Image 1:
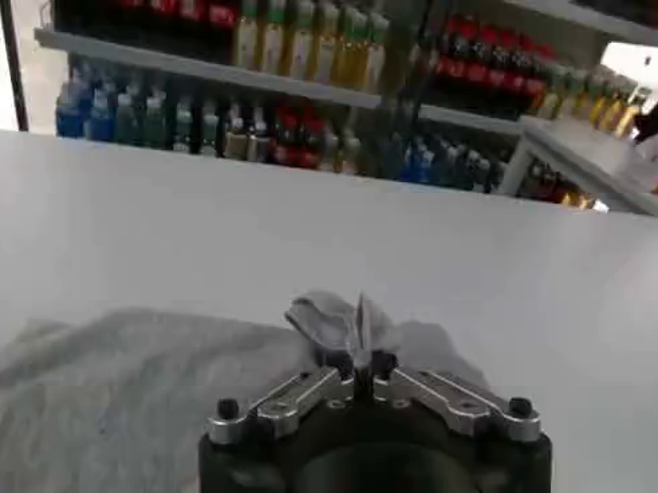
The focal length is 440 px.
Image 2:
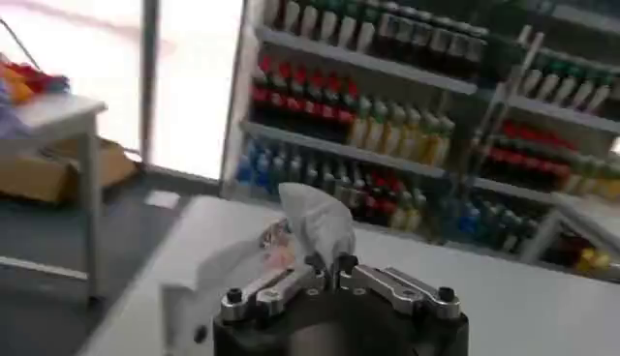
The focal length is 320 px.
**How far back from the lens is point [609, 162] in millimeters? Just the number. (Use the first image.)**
1054

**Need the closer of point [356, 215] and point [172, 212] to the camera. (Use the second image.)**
point [356, 215]

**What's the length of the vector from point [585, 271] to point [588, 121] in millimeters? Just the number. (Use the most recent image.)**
779

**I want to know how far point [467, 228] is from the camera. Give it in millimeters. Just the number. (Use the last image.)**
1447

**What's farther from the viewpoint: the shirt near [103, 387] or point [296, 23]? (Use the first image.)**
point [296, 23]

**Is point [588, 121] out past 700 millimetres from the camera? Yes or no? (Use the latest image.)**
Yes.

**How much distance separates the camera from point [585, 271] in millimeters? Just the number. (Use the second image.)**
1571

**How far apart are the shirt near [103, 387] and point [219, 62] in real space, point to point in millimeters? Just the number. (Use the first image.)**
1080

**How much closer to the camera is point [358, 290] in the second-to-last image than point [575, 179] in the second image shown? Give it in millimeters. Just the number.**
999

